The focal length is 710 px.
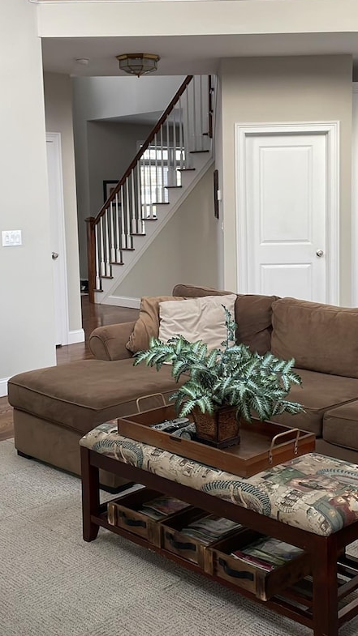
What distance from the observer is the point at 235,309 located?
13.9ft

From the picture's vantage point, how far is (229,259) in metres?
6.34

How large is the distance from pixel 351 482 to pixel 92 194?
31.8ft

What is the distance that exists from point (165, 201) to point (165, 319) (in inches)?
189

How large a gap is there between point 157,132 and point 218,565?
6.96 metres

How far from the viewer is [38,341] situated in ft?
17.9

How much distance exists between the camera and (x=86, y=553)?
280 centimetres

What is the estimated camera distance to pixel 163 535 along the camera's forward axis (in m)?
2.56

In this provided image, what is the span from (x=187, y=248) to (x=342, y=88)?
3009 millimetres

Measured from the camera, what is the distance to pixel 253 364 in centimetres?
251

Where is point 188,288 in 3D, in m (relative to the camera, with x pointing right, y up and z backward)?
(0.06, 0.19, -4.55)

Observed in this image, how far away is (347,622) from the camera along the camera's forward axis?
2.30 meters

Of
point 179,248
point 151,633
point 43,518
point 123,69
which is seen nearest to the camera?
point 151,633

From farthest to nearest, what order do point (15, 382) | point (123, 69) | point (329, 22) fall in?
point (123, 69), point (329, 22), point (15, 382)

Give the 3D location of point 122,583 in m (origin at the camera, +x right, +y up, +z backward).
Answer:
(-0.20, -0.95, -2.58)

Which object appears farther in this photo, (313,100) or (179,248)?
(179,248)

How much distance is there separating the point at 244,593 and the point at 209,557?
17cm

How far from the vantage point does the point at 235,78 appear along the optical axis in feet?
20.1

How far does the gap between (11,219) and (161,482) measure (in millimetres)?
3175

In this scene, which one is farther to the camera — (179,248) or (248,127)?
(179,248)

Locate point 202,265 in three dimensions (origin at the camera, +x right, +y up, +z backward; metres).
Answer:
(0.28, 0.63, -8.43)

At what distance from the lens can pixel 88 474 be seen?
2826 mm

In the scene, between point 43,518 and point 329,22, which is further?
point 329,22
